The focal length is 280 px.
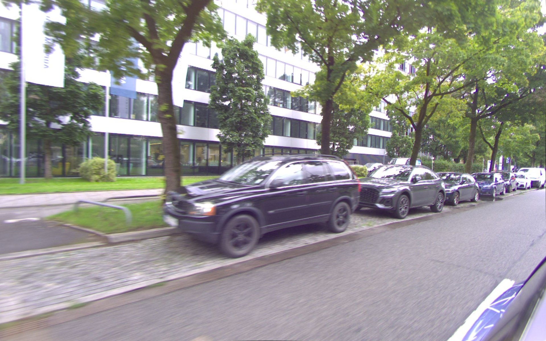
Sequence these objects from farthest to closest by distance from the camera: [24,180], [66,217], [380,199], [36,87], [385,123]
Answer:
[385,123], [24,180], [36,87], [380,199], [66,217]

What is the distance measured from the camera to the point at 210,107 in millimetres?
24200

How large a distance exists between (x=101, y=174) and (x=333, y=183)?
1372 centimetres

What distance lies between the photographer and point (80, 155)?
20667mm

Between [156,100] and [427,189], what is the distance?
343 inches

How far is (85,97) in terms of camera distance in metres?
16.2

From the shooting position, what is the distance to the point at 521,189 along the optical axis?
73.4 feet

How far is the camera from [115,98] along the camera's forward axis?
72.2ft

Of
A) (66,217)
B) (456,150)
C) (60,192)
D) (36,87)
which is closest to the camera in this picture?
(66,217)

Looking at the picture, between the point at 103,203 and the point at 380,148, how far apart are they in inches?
1998

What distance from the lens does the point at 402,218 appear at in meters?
8.45

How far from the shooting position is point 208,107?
2437 cm

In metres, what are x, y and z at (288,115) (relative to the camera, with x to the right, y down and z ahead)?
(2.24, -5.93, 33.73)

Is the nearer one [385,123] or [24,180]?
[24,180]

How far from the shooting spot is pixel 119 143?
25879mm

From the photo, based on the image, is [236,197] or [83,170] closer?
[236,197]

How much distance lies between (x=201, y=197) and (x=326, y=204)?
2.87 metres

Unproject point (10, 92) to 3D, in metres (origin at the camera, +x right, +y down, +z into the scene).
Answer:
(-12.91, -3.58, 14.09)

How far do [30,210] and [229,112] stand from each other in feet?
60.8

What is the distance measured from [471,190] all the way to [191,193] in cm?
1392

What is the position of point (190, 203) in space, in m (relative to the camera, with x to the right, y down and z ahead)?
(-1.29, 0.58, 4.64)

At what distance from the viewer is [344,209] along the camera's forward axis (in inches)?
268

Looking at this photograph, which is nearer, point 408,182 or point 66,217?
point 66,217
